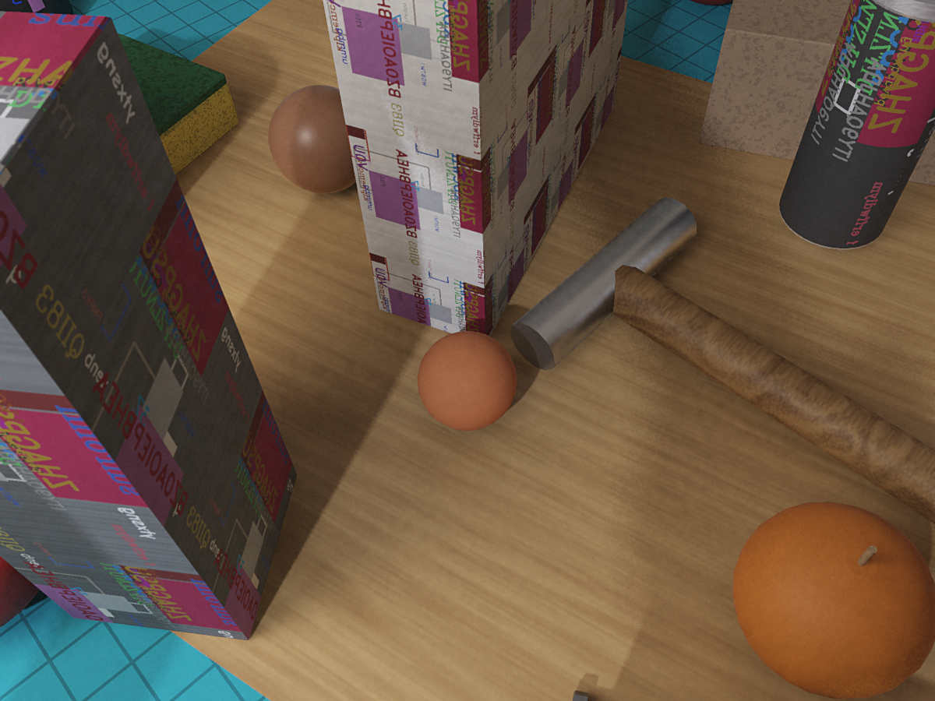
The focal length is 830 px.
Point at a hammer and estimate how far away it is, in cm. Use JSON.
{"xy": [719, 354], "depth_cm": 36.1}
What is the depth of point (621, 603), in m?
0.32
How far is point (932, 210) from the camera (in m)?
0.44
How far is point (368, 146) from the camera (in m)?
0.33
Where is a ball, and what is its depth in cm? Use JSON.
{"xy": [467, 380], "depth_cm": 33.7}
